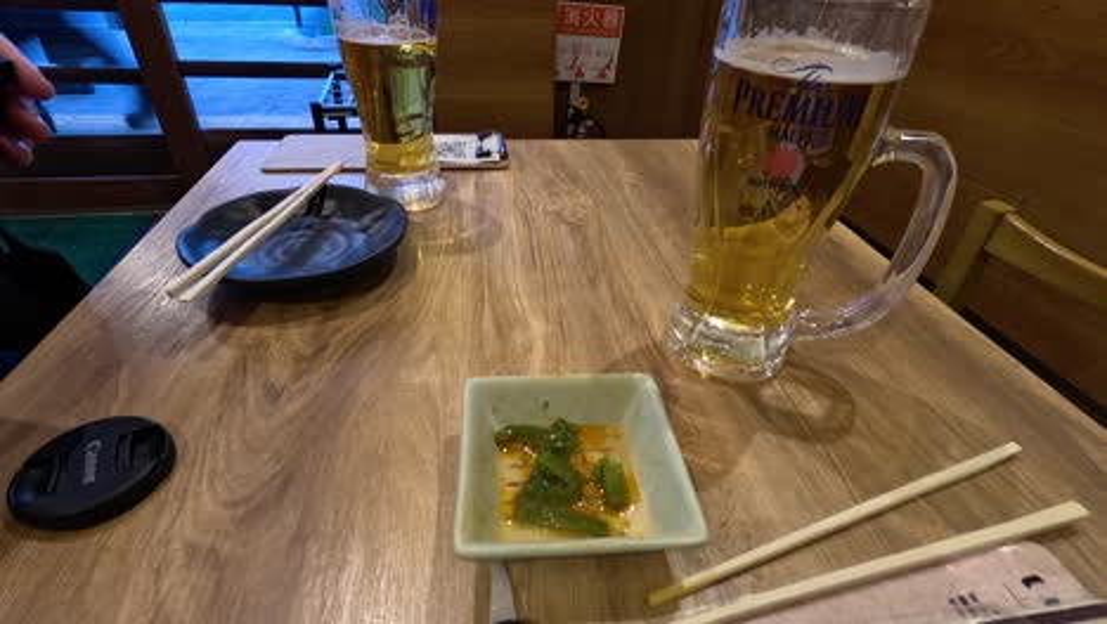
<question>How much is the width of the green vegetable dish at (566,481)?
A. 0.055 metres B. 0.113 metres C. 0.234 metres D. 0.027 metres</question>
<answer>A</answer>
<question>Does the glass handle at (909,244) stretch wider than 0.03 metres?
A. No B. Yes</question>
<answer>B</answer>
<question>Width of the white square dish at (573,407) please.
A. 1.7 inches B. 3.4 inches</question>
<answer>B</answer>
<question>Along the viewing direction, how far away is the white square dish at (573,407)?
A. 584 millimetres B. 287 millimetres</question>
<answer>B</answer>
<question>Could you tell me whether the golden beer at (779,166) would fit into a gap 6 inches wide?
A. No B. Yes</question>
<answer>B</answer>
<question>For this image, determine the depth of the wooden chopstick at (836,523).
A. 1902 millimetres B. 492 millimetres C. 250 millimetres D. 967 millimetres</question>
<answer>C</answer>
